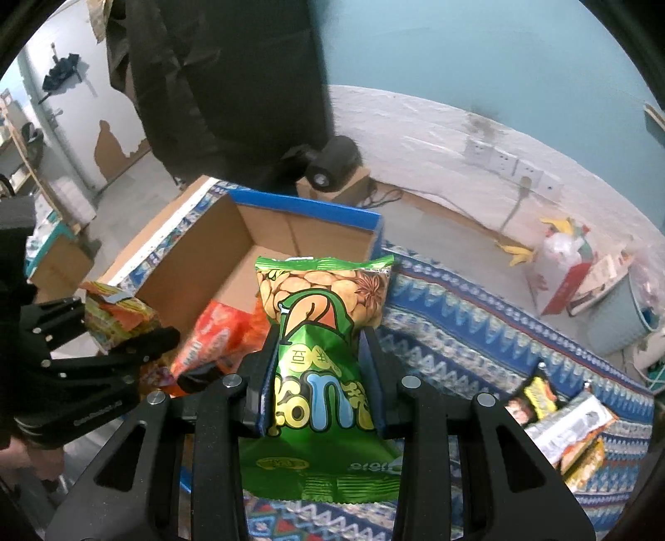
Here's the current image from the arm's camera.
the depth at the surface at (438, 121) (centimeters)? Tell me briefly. It's about 63.3cm away.
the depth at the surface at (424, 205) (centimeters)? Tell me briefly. It's about 90.6cm away.
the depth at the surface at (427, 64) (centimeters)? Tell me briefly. It's about 50.6cm away.
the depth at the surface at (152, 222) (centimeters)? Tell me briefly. It's about 48.3cm away.
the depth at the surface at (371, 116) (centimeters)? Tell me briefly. It's about 76.7cm away.
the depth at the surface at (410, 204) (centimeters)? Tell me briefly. It's about 93.1cm away.
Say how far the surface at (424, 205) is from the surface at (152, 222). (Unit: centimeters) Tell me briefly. The distance is about 89.2cm.
